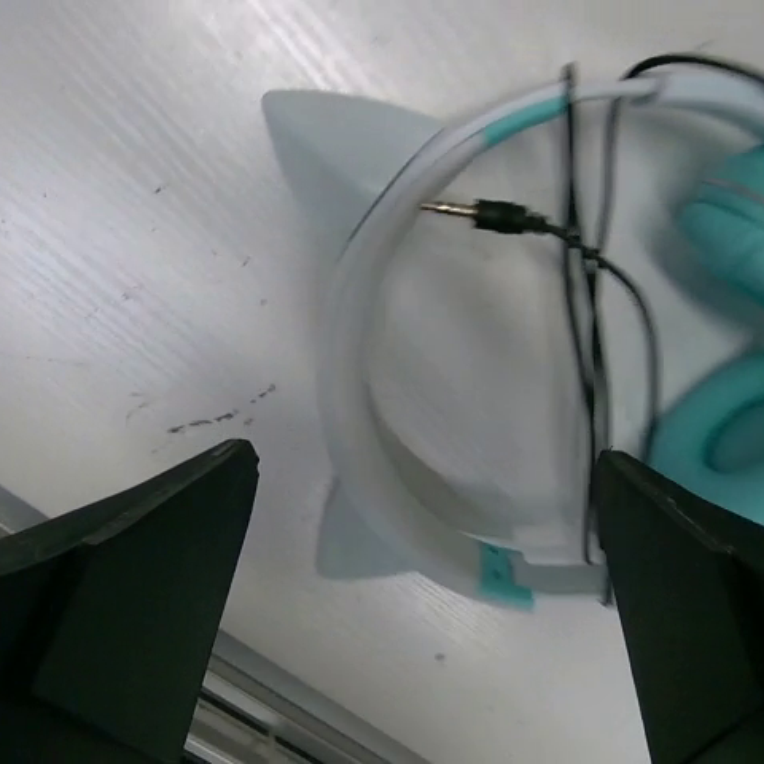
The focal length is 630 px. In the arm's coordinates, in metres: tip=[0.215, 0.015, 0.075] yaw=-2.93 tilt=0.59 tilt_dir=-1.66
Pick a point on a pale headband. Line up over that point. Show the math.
Pale headband: at (365, 327)
Spot straight below the gripper: (391, 368)
Gap right in the picture ~ -0.009 m
Gap up in the picture ~ 0.015 m
Picture right, in the arm's axes = (cos(yaw), sin(yaw)) = (cos(-2.93), sin(-2.93)) = (-0.978, -0.210)
Picture up, in the arm's axes = (-sin(yaw), cos(yaw)) = (0.210, -0.978)
Move = gap right * picture right + gap up * picture up = -0.009 * (-0.978, -0.210) + 0.015 * (0.210, -0.978) = (0.012, -0.013) m
New position = tip + move = (0.215, 0.015) + (0.012, -0.013) = (0.227, 0.002) m
Distance to move = sqrt(0.012**2 + (-0.013)**2) = 0.018 m
Lined up before moving (within 0.02 m)? 0.018 < 0.02, so yes
